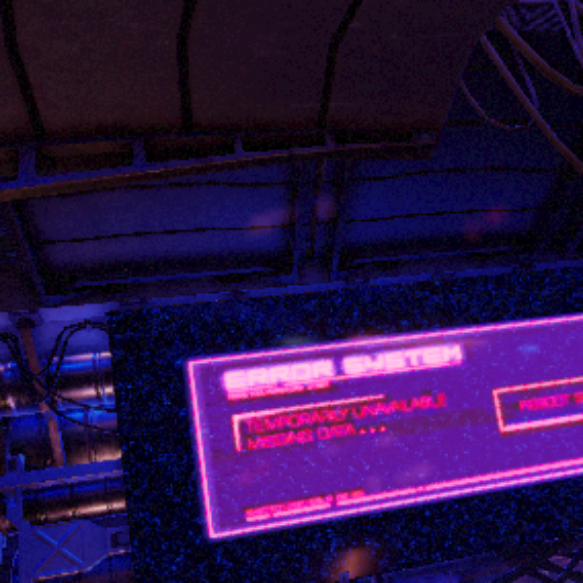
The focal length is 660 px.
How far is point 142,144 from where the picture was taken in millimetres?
4248

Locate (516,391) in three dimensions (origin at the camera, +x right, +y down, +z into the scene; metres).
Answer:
(3.67, 1.65, 10.23)

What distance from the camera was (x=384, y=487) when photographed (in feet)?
31.3

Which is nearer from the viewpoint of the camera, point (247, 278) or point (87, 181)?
point (87, 181)

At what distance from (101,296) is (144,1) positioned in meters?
7.01

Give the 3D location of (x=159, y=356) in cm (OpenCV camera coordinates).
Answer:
(-187, 100, 969)

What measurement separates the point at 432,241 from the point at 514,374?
101 inches

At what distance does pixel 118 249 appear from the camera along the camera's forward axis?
985cm

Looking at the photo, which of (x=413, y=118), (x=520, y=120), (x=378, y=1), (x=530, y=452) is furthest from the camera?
(x=530, y=452)

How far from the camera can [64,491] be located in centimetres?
1005

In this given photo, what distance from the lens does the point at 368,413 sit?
9836mm

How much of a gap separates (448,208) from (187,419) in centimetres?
514

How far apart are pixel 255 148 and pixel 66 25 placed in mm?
1332

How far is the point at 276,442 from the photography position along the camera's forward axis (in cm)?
955

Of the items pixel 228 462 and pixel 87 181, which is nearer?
pixel 87 181

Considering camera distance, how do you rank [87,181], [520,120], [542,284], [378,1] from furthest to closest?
[542,284], [520,120], [87,181], [378,1]

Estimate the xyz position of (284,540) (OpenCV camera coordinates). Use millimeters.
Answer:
(-79, 3629, 9166)

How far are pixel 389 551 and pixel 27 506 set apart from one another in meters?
5.43

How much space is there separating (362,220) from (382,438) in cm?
337

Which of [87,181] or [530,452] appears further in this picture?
[530,452]

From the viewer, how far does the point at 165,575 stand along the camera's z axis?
886 cm

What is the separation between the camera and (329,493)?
9.43 metres

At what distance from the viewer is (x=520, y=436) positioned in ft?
32.9
